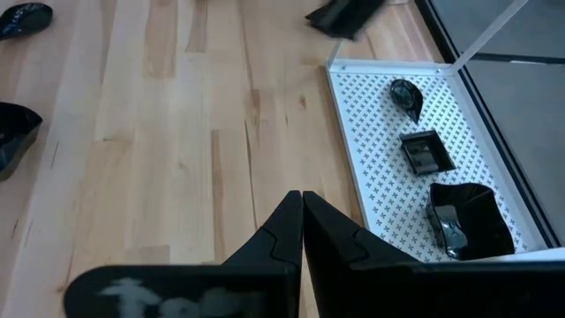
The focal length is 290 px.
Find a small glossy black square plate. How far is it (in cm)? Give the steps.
Location: (428, 157)
Edge pixels: (424, 132), (431, 173)
Size in the image = √((431 − 424)² + (173 − 132)²) = 42 px
Actual size ≈ 5.8 cm
Depth = focal length × actual size ÷ size in the image = 290 × 5.8 ÷ 42 = 40.0 cm
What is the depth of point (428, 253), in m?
0.332
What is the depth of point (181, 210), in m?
0.306
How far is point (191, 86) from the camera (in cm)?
38.1
